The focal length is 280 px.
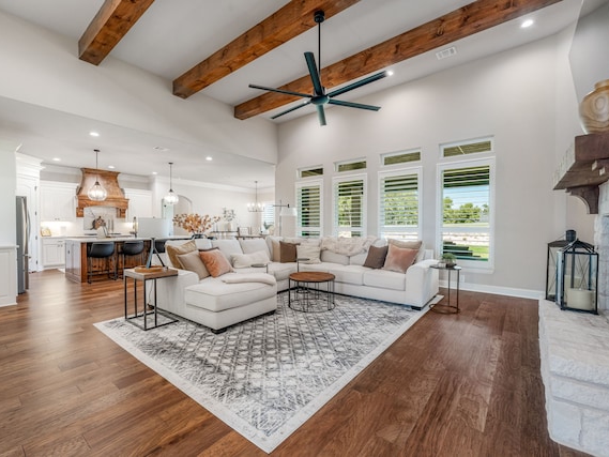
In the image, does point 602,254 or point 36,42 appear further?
point 36,42

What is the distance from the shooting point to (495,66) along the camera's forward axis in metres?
4.68

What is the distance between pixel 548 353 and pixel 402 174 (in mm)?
4316

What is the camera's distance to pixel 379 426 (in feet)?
5.62

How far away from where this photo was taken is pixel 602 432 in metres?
1.54

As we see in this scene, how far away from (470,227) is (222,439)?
16.0ft

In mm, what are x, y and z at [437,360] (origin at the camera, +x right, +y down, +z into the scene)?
(1180, 1175, 2550)

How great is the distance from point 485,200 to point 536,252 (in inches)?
41.6

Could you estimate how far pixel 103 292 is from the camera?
5014mm

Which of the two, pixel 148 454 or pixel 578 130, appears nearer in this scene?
pixel 148 454

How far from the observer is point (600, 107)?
62.5 inches

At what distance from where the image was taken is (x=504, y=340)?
294 centimetres

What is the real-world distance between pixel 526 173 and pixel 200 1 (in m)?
5.14

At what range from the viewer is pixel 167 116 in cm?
509

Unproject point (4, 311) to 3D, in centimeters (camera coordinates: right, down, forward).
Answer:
(-417, 116, 384)

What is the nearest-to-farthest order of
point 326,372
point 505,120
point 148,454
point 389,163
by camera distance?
1. point 148,454
2. point 326,372
3. point 505,120
4. point 389,163

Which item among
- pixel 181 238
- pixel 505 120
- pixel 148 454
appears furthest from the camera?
pixel 181 238

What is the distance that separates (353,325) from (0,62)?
5.39 metres

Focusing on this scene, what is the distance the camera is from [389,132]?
576 cm

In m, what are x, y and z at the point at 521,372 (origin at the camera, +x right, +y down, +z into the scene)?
(1.76, 1.17, 2.33)

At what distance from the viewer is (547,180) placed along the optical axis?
431cm

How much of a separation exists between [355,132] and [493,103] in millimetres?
2497

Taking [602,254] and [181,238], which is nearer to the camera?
[602,254]
